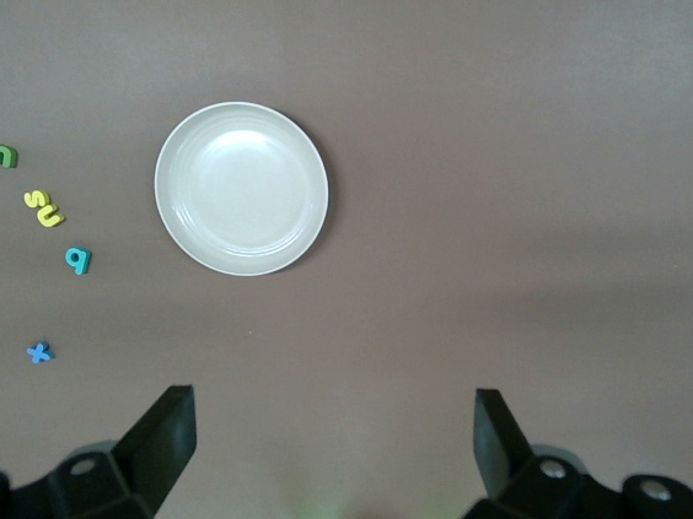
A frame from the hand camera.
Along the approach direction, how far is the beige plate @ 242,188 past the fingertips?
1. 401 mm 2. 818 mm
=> 1. 401 mm
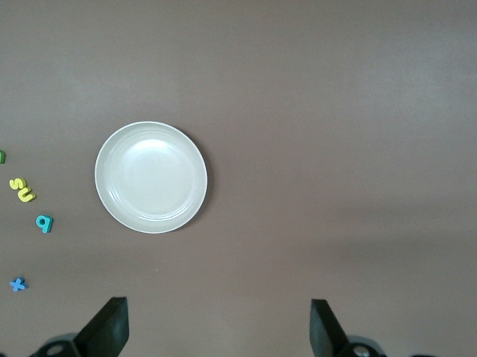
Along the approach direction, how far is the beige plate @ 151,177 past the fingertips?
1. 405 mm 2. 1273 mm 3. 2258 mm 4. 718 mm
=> 1. 405 mm
